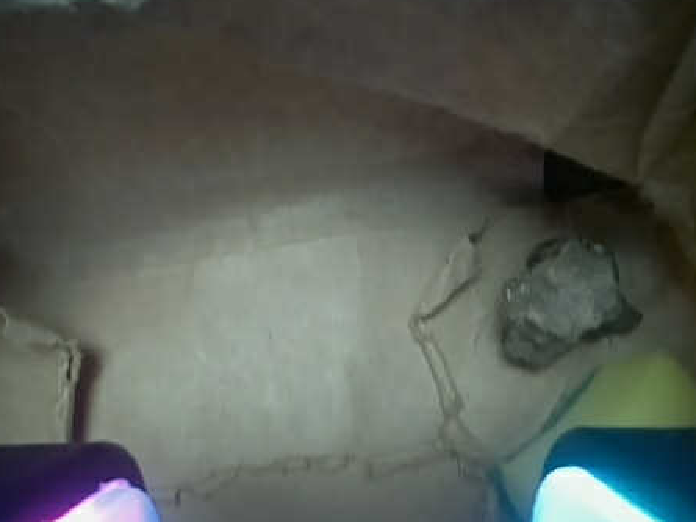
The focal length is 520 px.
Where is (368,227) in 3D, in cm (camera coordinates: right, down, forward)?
(0.6, -1.0, 15.9)

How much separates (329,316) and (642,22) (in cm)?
10.4

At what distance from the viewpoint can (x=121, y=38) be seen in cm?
11.0

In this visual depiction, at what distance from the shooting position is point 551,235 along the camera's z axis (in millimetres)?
158

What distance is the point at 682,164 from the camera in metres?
0.099

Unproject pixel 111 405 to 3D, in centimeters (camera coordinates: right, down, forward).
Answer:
(-6.6, 4.0, 14.0)

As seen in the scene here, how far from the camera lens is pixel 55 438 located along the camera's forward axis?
5.25 inches

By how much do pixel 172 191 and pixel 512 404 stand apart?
0.116 m

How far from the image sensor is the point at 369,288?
154 millimetres

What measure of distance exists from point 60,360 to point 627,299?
6.33 inches

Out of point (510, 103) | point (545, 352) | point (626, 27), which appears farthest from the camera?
point (545, 352)

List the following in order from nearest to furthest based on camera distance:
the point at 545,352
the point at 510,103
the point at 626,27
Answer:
the point at 626,27, the point at 510,103, the point at 545,352

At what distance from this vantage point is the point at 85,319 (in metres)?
0.145

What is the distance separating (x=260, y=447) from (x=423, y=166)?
96 millimetres

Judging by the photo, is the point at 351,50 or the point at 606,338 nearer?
the point at 351,50

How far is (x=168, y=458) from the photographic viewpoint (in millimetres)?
137

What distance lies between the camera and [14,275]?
0.146 m

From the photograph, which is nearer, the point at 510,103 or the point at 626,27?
the point at 626,27

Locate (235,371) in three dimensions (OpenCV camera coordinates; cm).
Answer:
(-3.2, 3.1, 14.5)

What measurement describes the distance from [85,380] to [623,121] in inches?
5.74

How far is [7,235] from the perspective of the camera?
0.471ft

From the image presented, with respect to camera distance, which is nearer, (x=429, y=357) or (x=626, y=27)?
(x=626, y=27)

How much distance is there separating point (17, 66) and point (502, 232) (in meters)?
0.132
